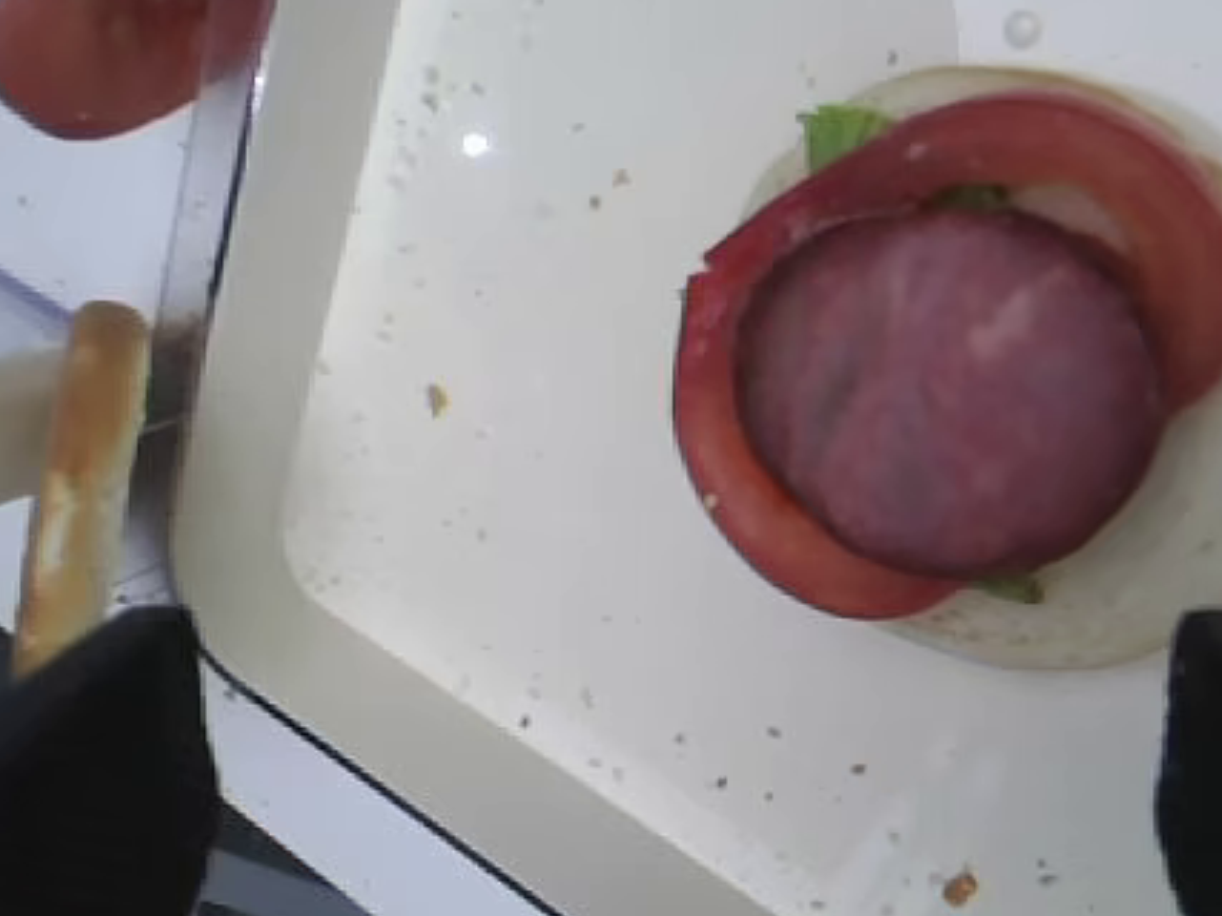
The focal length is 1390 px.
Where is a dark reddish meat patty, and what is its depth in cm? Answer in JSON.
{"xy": [951, 396], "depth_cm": 19.6}
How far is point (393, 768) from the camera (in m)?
0.28
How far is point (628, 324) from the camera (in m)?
0.26
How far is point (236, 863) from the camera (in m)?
0.48
